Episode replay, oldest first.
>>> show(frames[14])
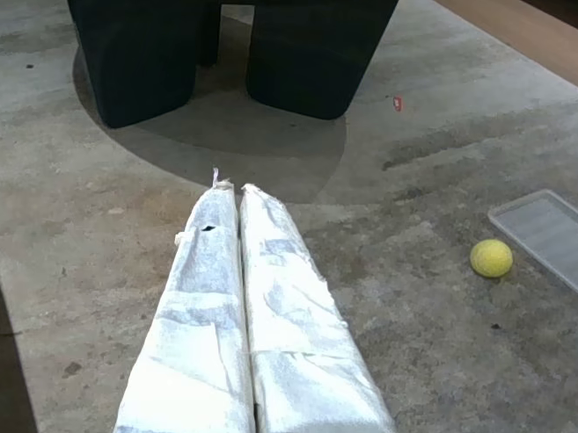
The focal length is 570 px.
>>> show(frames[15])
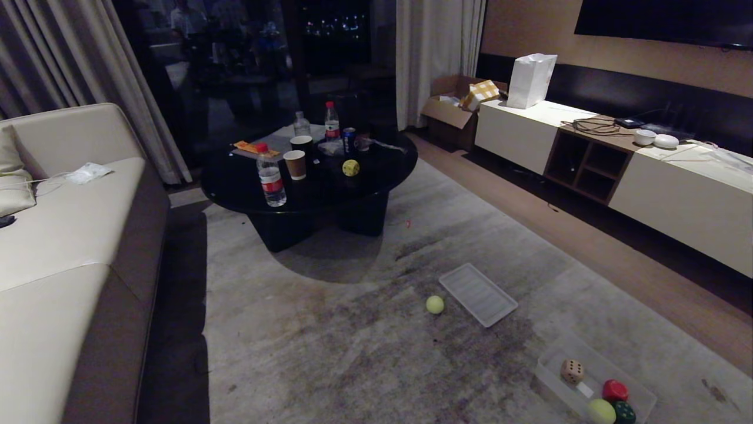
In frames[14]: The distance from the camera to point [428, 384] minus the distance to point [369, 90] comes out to -0.60 m.
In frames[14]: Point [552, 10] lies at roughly 2.02 m from the camera.
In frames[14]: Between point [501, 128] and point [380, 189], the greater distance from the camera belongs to point [501, 128].
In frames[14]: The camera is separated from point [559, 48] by 1.81 m.
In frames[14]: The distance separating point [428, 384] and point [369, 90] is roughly 0.82 m.
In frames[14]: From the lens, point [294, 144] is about 1.27 m away.
